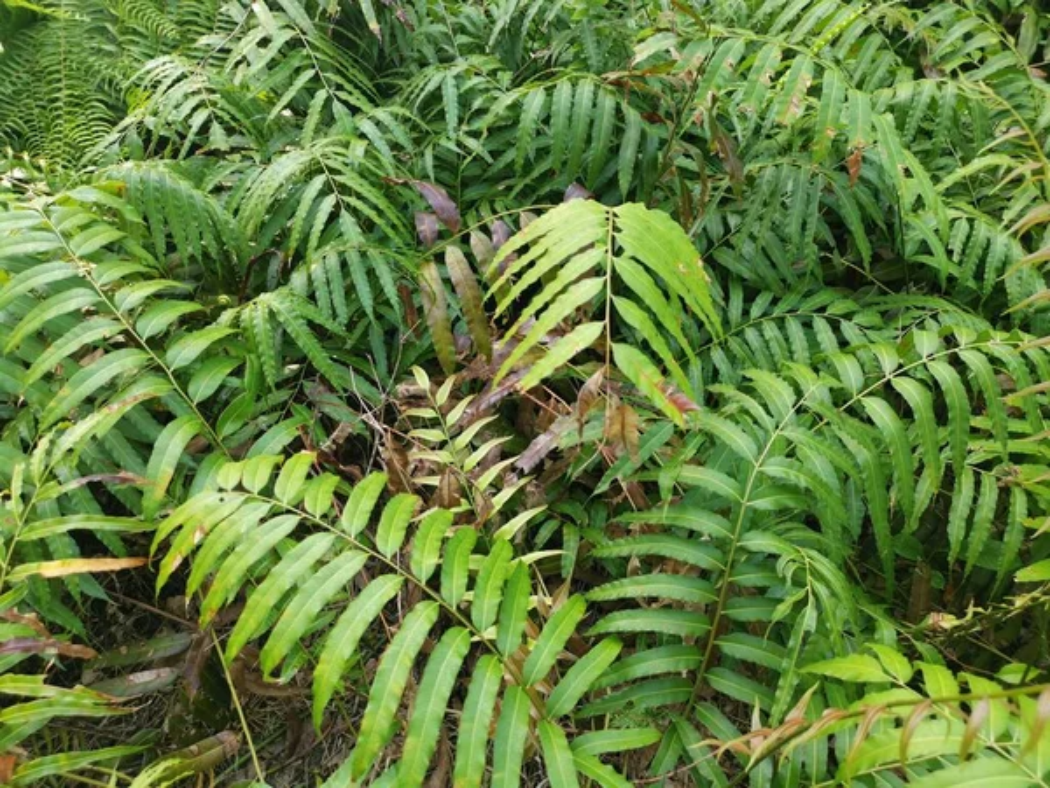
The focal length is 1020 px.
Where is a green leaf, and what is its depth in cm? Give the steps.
Pixel: (391, 687)
Opposite edges: (354, 778), (426, 601)
Apparent span = sqrt((426 - 354)**2 + (778 - 601)**2) = 191 px
Real span ~ 20.6 cm
Distance from the camera = focal length * real span / apparent span = 1020 * 20.6 / 191 = 110.0 cm
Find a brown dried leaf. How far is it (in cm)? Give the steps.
Pixel: (438, 316)
Opposite edges: (427, 260), (450, 373)
Apparent span = sqrt((450 - 427)**2 + (373 - 260)**2) = 115 px
Real span ~ 17.5 cm
Distance from the camera = focal length * real span / apparent span = 1020 * 17.5 / 115 = 155.2 cm
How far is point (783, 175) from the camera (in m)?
1.652
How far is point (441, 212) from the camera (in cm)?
162.8
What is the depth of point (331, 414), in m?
1.575
